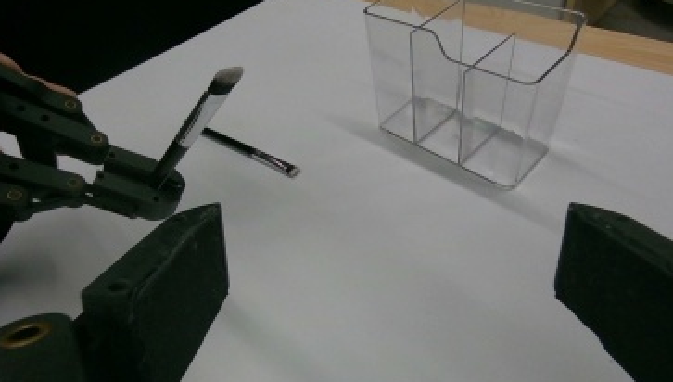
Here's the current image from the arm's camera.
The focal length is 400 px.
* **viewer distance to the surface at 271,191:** 317 millimeters
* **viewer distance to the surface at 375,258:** 258 millimeters
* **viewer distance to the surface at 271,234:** 286 millimeters
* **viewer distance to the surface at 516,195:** 273 millimeters
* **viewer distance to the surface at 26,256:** 311 millimeters
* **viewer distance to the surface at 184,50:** 517 millimeters
